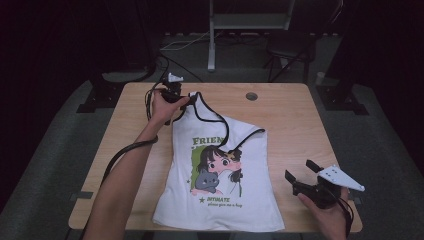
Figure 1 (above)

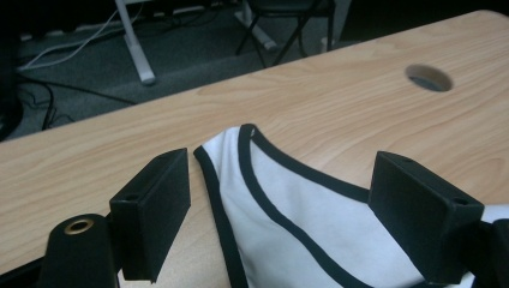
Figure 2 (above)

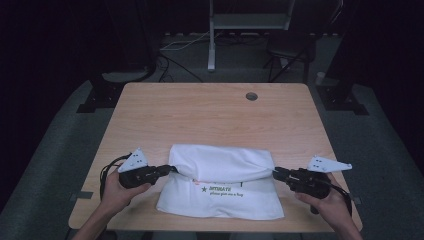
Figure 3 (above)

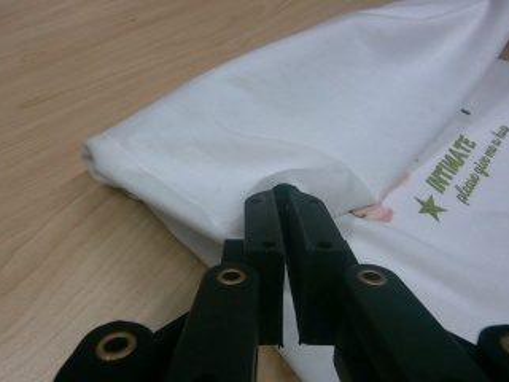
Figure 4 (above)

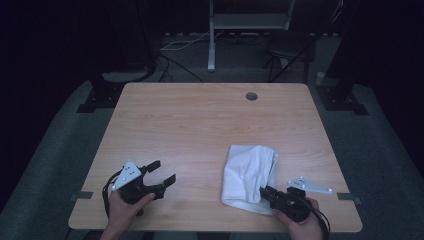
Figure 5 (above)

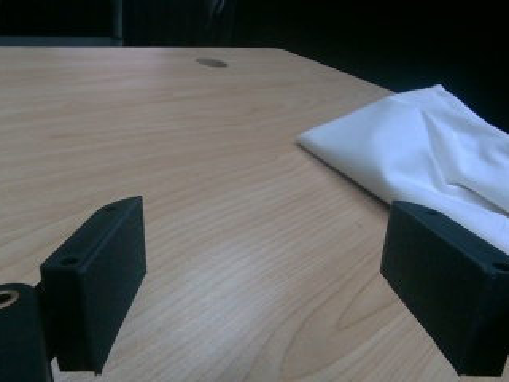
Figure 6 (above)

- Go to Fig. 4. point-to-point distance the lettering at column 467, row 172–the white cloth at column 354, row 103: 8.2 centimeters.
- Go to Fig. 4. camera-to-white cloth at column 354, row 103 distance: 20.2 centimeters.
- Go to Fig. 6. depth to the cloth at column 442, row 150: 28.2 centimeters.
